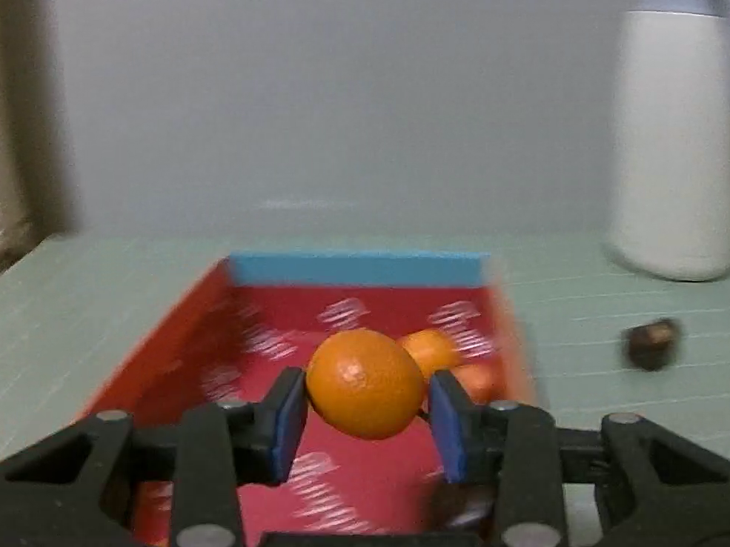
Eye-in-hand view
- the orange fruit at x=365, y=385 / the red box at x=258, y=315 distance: 9 inches
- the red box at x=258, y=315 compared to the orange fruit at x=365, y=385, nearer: The orange fruit
